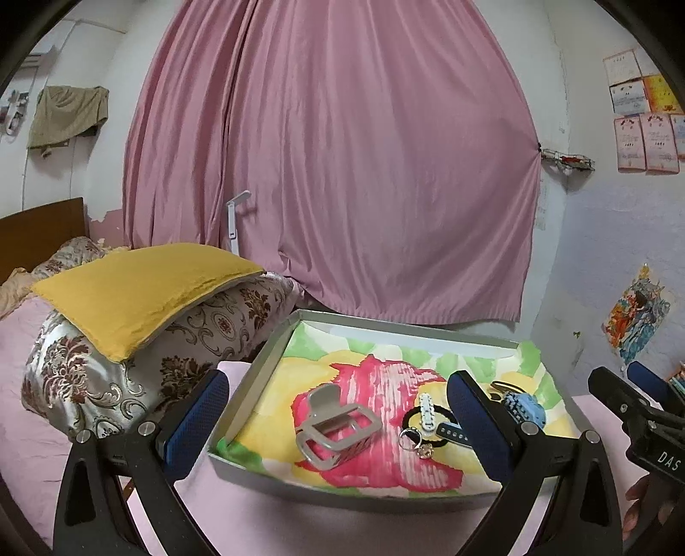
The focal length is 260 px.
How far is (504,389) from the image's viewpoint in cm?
25.0

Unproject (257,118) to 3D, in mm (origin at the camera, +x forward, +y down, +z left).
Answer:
(1064, -910, 410)

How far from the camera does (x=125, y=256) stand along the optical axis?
47.4 centimetres

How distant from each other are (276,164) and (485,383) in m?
1.239

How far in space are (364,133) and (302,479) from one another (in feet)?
4.054

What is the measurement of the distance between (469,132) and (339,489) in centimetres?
133.5

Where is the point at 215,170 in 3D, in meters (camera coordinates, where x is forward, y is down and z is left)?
(1.144, -0.660, 0.639)

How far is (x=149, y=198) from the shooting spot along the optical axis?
1254 millimetres

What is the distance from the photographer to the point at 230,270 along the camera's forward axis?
675mm

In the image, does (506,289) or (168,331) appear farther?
(506,289)

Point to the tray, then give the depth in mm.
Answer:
(257, 362), 236 mm

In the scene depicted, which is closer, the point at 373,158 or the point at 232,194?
the point at 373,158

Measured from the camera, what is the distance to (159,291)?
16.41 inches

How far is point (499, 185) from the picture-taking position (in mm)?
1005

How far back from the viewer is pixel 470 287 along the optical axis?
120.3 centimetres

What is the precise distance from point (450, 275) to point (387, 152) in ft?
2.167

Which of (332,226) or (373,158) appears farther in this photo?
(332,226)

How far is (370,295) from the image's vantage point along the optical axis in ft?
4.323
